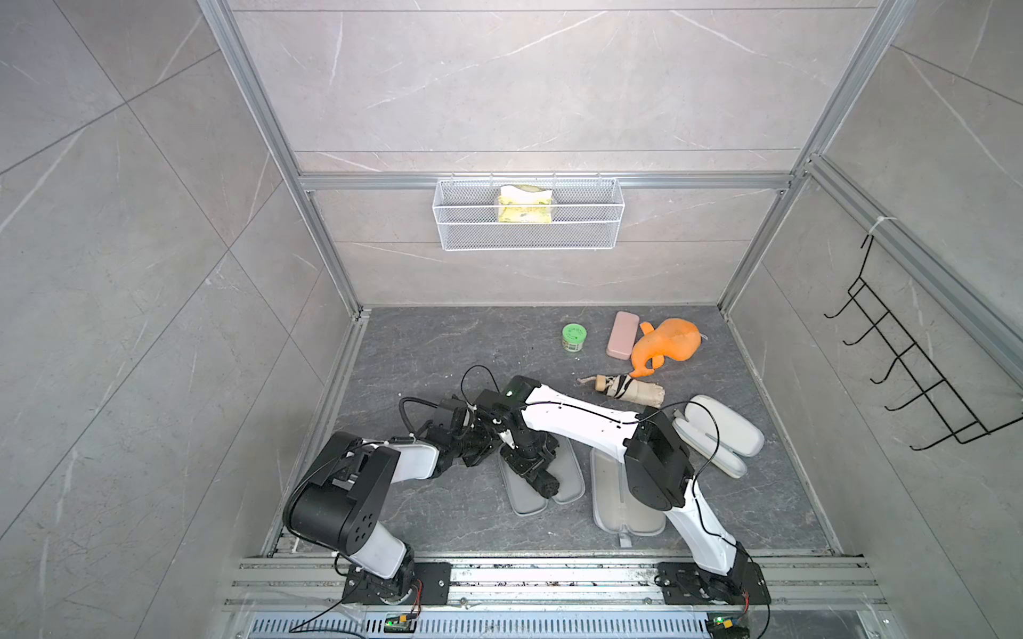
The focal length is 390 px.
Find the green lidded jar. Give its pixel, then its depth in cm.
(574, 334), 110.2 cm
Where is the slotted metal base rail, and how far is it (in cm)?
(459, 597), 73.9 cm
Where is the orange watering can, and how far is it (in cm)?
(679, 338), 105.6 cm
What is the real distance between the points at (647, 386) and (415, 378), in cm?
62.0
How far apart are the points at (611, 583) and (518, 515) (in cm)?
22.1
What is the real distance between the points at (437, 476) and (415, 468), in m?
0.09
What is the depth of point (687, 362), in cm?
109.5
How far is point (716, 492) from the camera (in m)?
0.87
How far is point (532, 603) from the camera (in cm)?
74.3
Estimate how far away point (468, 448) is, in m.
0.81
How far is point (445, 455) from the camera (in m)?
0.71
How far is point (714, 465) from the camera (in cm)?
88.1
